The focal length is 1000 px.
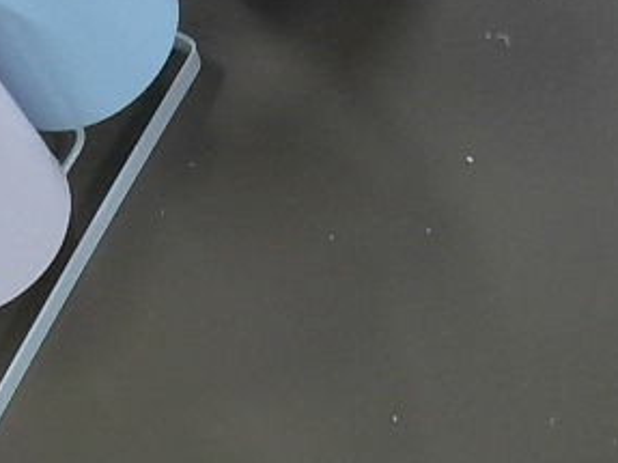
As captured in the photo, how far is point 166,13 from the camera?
1.109 ft

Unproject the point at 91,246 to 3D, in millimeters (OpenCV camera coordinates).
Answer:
(-90, 6, 413)

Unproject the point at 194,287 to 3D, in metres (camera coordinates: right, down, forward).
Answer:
(-0.047, 0.023, 0.408)

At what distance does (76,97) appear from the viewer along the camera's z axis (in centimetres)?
32.9

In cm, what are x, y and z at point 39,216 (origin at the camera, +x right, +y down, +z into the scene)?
(-8.5, -0.5, 31.6)

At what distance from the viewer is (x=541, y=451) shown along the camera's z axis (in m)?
0.38

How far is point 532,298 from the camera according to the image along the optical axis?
1.310 ft

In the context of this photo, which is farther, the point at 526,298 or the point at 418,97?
the point at 418,97

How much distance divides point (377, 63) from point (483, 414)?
0.507ft

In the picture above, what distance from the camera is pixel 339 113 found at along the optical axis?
0.43 m

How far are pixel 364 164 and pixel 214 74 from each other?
0.252ft

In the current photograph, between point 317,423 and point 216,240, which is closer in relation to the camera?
point 317,423

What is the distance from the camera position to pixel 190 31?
44.4 centimetres

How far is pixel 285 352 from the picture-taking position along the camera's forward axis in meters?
0.40

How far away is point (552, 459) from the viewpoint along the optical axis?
0.38 meters

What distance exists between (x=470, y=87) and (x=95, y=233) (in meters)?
0.17

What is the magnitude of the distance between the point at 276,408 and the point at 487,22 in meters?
0.19

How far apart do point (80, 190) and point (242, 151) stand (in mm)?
70

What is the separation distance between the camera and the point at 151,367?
1.307 ft

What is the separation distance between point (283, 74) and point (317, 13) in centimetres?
3.1
